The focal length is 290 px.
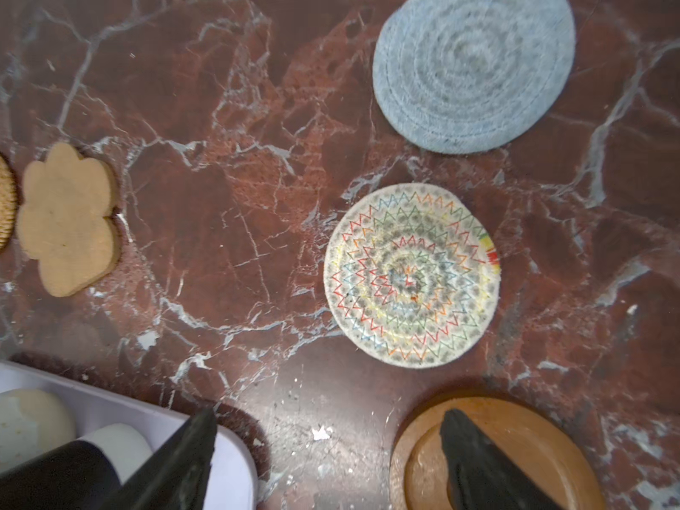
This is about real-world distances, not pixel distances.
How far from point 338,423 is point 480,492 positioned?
0.452ft

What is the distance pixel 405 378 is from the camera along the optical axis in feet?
0.617

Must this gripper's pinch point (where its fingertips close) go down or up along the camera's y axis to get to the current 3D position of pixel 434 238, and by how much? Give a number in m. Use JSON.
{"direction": "up", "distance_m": 0.060}

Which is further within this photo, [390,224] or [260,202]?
[260,202]

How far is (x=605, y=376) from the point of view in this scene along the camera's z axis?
0.166 m

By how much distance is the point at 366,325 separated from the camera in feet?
0.612

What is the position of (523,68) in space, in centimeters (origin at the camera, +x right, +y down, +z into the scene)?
(10.4, -9.9, 17.1)

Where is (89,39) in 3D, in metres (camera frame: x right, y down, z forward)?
(-0.223, -0.180, 0.245)

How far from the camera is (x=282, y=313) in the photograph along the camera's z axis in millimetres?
204

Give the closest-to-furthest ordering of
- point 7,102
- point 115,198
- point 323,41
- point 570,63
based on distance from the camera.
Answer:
point 570,63 → point 323,41 → point 115,198 → point 7,102

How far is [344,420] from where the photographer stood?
196 mm

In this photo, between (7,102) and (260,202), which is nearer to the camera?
(260,202)

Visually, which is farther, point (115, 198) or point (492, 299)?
point (115, 198)

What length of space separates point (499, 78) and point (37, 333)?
42.2cm

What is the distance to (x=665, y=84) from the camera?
0.163m

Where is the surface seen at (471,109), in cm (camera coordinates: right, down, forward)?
(7.7, -8.1, 17.6)

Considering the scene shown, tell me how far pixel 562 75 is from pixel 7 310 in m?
0.483

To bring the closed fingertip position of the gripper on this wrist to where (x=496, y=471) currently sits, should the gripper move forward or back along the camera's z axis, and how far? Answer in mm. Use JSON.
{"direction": "back", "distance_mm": 26}

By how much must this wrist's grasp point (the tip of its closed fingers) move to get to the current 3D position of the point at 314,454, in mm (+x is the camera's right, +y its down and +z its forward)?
(-12, 80, 105)

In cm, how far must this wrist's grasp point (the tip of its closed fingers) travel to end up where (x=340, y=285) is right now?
10.1

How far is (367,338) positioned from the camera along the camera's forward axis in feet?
0.610

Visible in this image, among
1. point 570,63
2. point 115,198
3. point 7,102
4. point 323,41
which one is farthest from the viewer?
point 7,102

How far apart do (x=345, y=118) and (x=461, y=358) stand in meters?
0.164

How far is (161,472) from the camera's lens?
6.4cm

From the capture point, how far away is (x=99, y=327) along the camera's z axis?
0.786ft

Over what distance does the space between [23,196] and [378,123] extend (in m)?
0.339

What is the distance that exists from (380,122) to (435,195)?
2.34 inches
